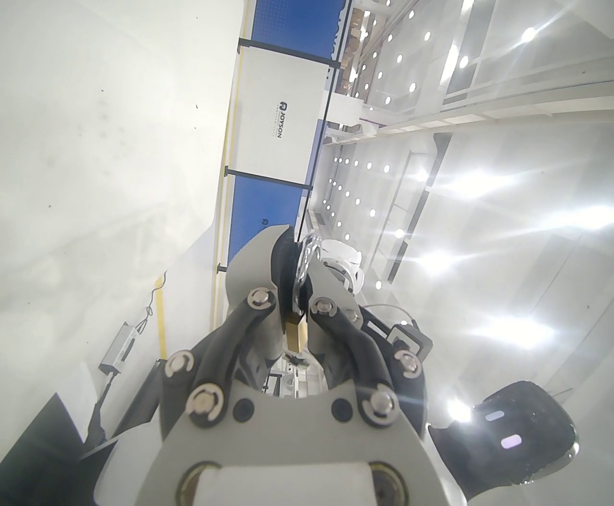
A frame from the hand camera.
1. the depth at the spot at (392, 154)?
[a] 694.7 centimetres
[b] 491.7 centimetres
a
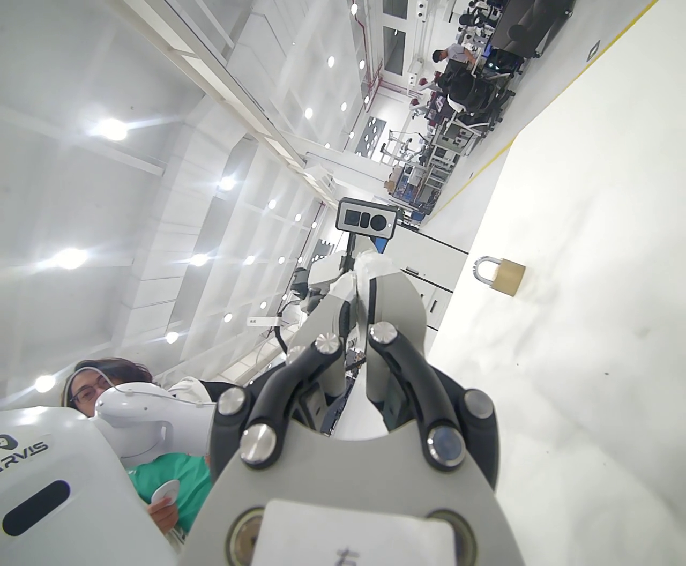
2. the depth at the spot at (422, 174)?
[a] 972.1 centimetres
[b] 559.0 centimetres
b
